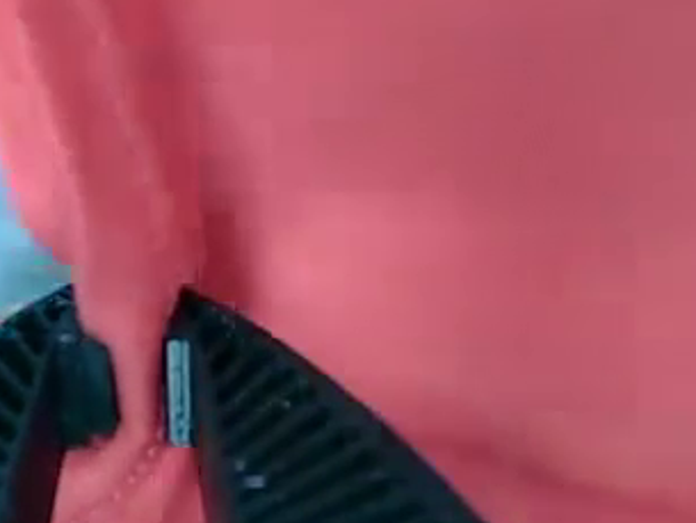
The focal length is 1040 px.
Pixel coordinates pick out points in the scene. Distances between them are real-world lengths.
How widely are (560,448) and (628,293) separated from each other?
0.024 metres

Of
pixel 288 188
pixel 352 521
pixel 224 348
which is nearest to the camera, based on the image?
pixel 352 521

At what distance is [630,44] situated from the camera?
138 mm

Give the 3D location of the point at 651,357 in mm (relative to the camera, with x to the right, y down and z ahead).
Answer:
(40, 12, 153)

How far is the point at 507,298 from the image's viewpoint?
148 mm

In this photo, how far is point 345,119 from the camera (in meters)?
0.137

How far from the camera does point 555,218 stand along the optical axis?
0.146m

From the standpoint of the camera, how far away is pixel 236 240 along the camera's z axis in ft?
0.475

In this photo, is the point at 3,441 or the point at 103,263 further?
the point at 103,263

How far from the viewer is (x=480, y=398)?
15.1cm

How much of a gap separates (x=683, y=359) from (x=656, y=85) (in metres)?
0.038

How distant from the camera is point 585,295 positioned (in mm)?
150

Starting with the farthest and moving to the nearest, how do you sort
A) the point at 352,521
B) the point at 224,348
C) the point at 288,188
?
the point at 288,188 → the point at 224,348 → the point at 352,521

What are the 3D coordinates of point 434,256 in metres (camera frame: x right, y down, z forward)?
(0.012, -0.001, 0.145)

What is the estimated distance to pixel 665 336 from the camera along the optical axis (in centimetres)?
15.3

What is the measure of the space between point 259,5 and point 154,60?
16mm

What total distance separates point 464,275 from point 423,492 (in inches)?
2.15

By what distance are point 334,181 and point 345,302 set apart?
0.056 feet

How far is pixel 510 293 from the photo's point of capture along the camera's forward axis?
14.8 cm

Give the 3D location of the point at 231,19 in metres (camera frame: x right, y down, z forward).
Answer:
(-0.015, -0.031, 0.132)

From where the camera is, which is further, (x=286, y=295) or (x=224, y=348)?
(x=286, y=295)

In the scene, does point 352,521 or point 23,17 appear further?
point 23,17
